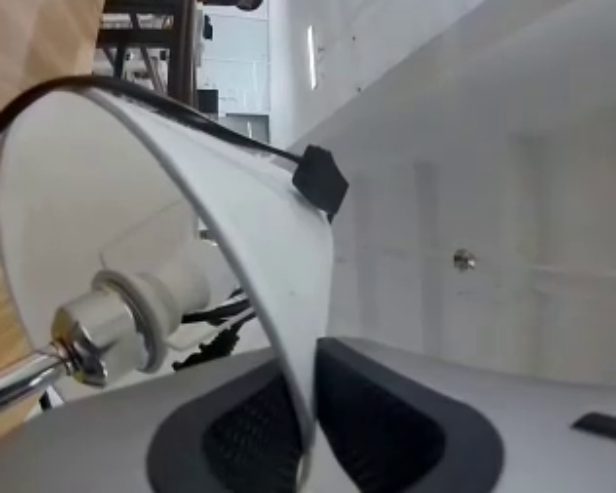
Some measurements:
straight-line distance the surface at (320, 63) to the surface at (505, 267): 4.63 metres
the surface at (505, 267) camera depth: 2.51 metres
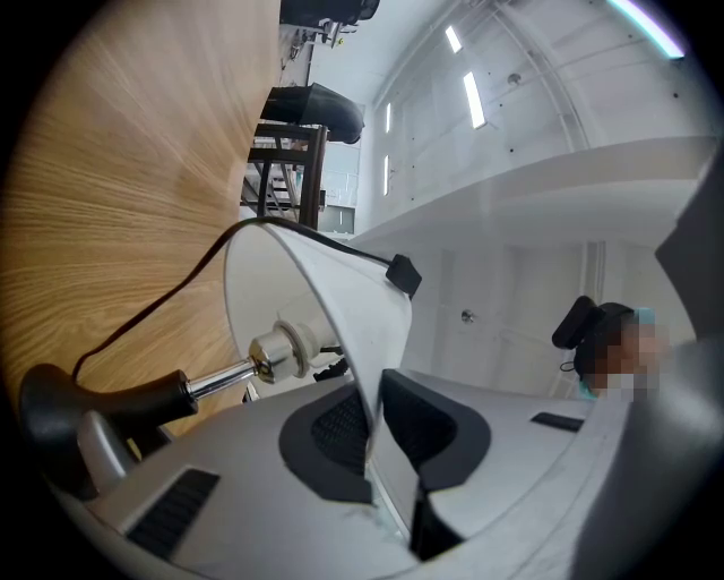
straight-line distance the surface at (370, 143) to the surface at (436, 209): 5.73 metres
the surface at (396, 199) camera depth: 4.52 metres
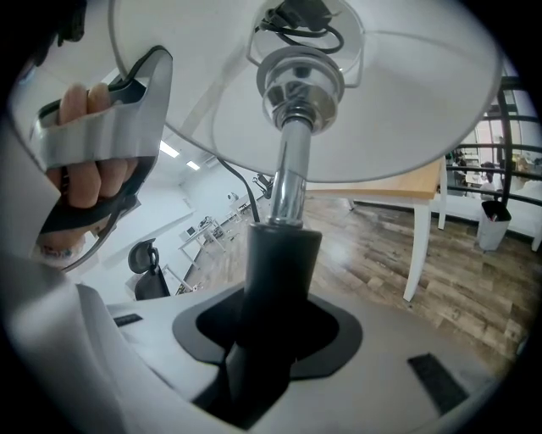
straight-line distance the surface at (323, 208) to the surface at (383, 239): 1.22 metres
the surface at (220, 267) camera depth: 2.43 metres
